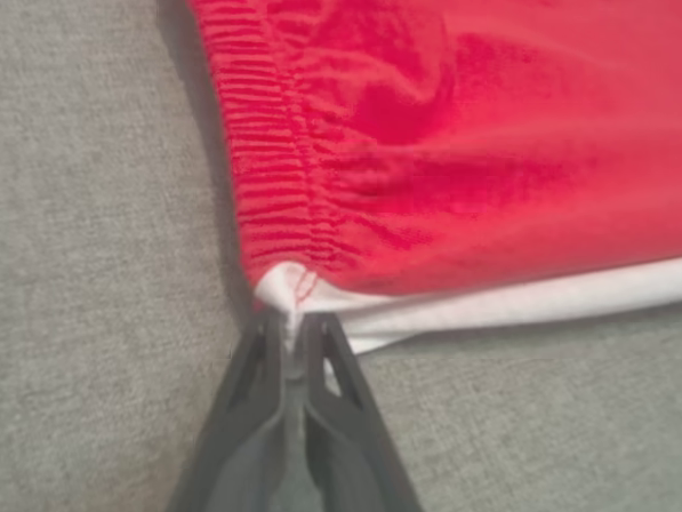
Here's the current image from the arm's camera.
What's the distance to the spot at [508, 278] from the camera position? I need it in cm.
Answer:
13.0
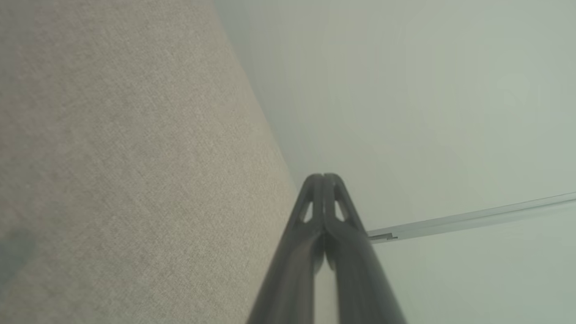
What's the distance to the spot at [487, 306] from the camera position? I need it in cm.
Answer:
98.3
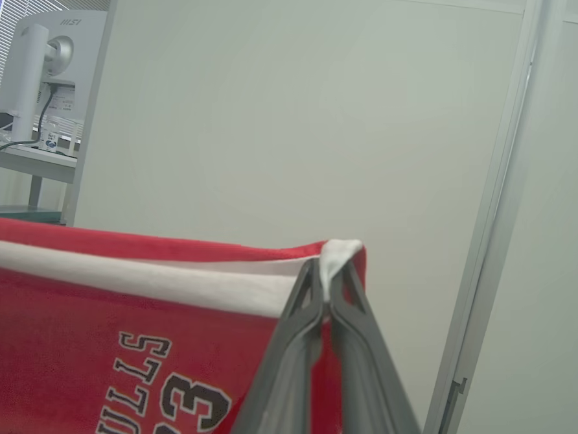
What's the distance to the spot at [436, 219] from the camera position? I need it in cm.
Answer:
62.3
